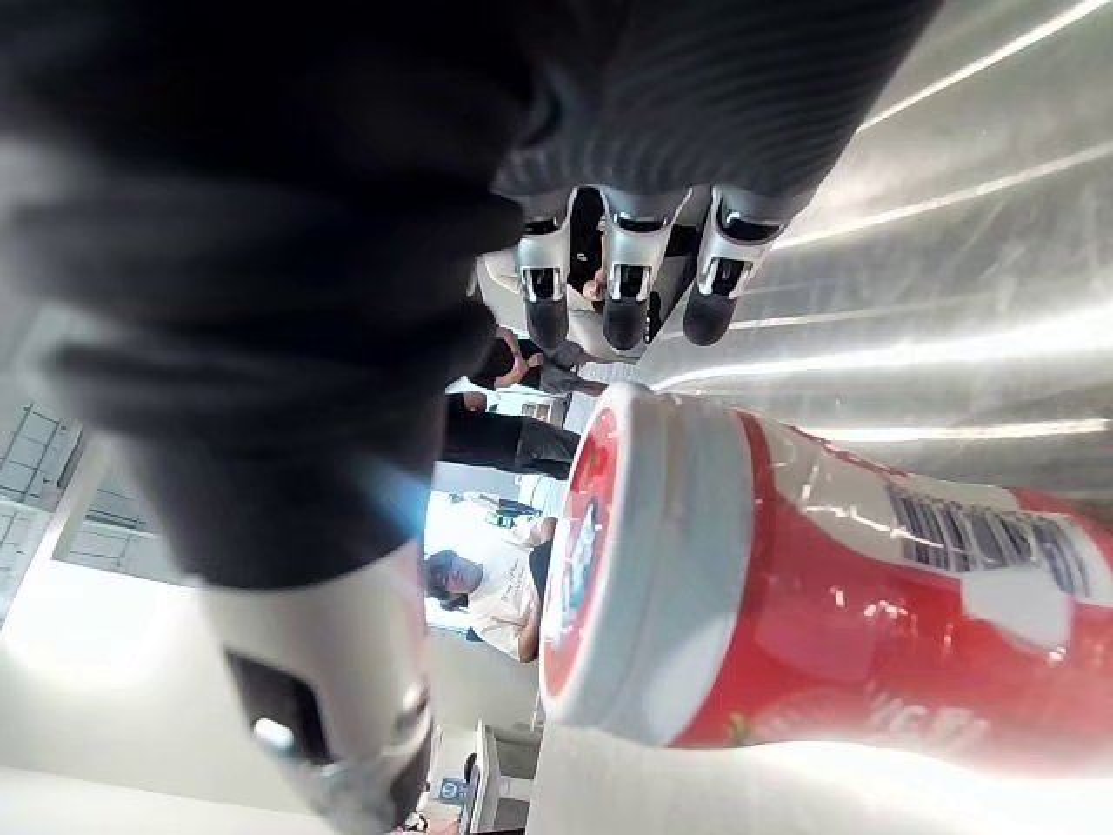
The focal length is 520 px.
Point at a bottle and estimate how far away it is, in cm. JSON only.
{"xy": [759, 583], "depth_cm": 7.0}
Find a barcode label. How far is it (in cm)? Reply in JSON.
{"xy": [1014, 547], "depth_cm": 8.0}
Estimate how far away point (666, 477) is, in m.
0.07
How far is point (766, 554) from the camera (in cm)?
7.0
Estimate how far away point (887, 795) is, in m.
0.15
